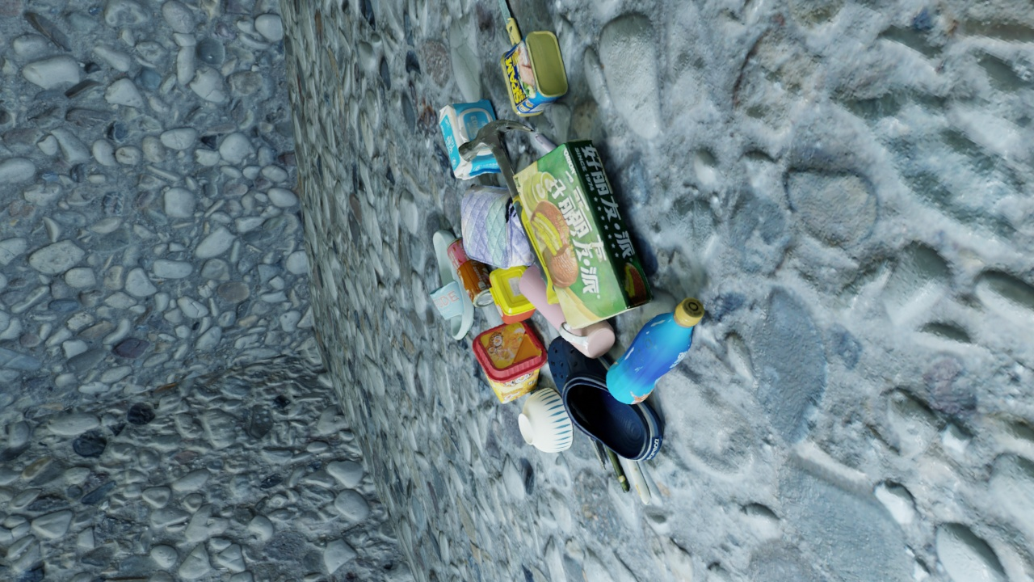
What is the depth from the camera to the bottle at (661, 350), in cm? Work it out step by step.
Edges: (699, 301), (613, 397)
Real span across the view ≈ 16.6 cm
Apparent span = √((699 - 613)² + (397 - 301)²) = 129 px
Focal length ≈ 740 px
Depth = focal length · real span / apparent span = 740 · 16.6 / 129 = 95.2 cm
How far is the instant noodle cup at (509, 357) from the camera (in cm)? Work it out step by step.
Edges: (497, 326), (530, 392)
Real span across the view ≈ 13.6 cm
Apparent span = √((530 - 497)² + (392 - 326)²) = 74 px
Depth = focal length · real span / apparent span = 740 · 13.6 / 74 = 136.0 cm
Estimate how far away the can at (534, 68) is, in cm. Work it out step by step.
Edges: (524, 37), (542, 111)
Real span across the view ≈ 11.1 cm
Apparent span = √((542 - 524)² + (111 - 37)²) = 76 px
Depth = focal length · real span / apparent span = 740 · 11.1 / 76 = 108.1 cm
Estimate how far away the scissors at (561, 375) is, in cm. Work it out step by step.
Edges: (555, 338), (604, 468)
Real span across the view ≈ 23.4 cm
Apparent span = √((604 - 555)² + (468 - 338)²) = 139 px
Depth = focal length · real span / apparent span = 740 · 23.4 / 139 = 124.6 cm
